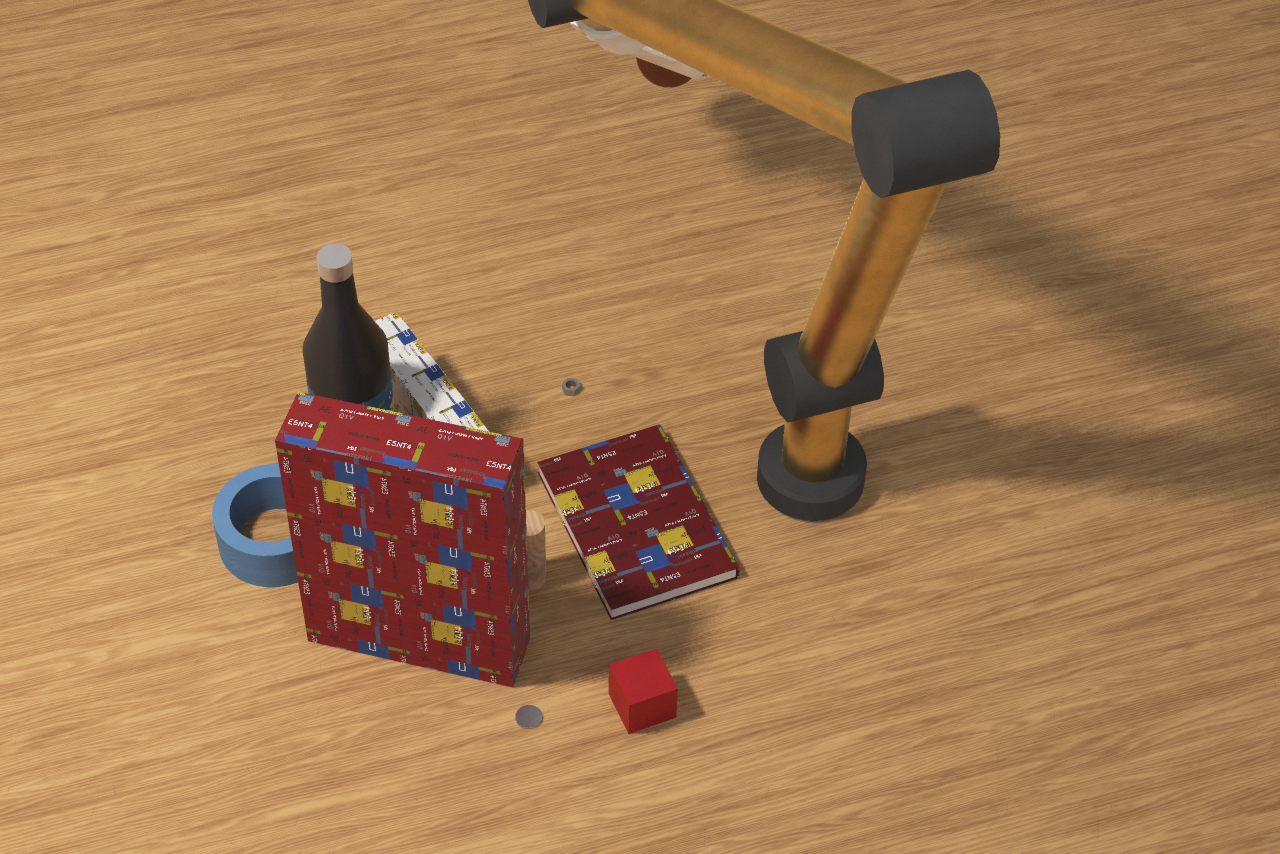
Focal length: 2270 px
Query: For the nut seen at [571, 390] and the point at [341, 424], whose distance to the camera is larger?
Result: nut seen at [571, 390]
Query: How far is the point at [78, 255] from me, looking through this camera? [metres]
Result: 2.4
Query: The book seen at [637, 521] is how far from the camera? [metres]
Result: 2.1
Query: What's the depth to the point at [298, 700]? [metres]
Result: 2.0
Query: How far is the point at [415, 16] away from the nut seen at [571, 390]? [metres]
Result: 0.6
